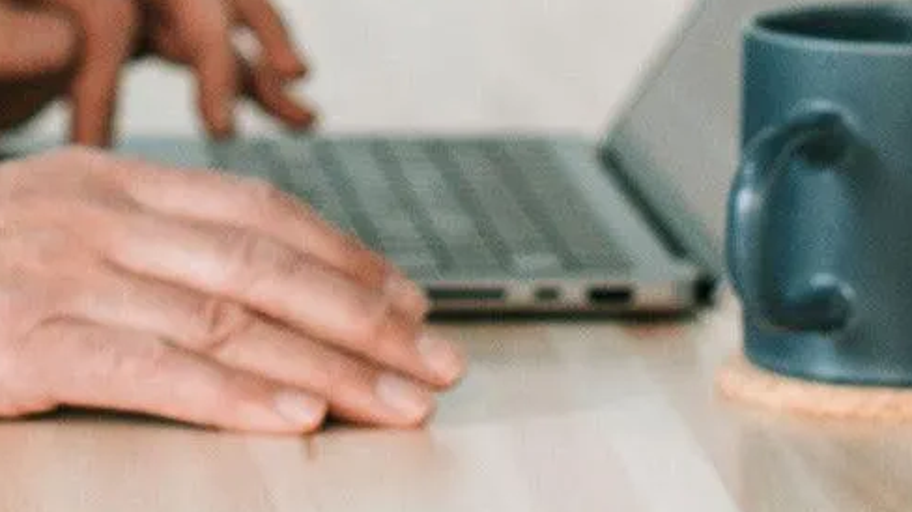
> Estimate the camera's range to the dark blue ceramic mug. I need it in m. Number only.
1.21
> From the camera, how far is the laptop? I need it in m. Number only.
1.47
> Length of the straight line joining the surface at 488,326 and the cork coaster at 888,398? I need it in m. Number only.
0.15
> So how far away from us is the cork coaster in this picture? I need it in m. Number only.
1.22
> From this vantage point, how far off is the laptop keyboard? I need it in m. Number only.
1.44
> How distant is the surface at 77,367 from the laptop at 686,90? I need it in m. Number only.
0.32
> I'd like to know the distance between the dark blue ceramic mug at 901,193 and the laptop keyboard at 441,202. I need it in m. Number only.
0.25
